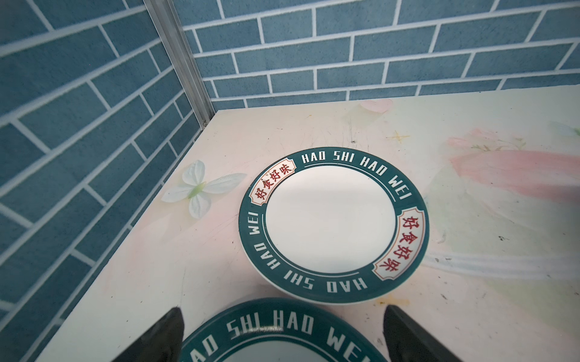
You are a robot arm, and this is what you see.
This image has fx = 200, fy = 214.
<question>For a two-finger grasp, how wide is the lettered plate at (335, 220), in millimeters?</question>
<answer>approx. 175 mm</answer>
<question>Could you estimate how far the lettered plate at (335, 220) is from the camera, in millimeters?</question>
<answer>approx. 216 mm</answer>
